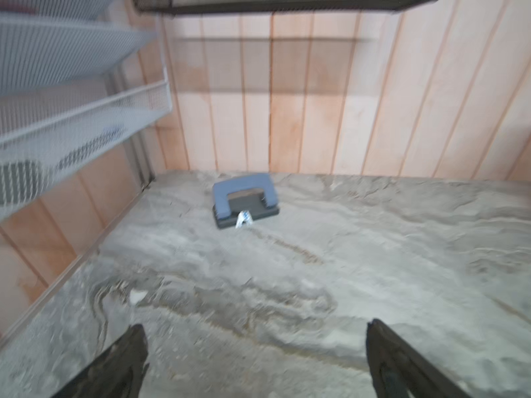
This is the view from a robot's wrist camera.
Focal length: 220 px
1. find the forward offset of the marble from the fingertips along the gripper's pointing direction
[cm]
11.0 centimetres
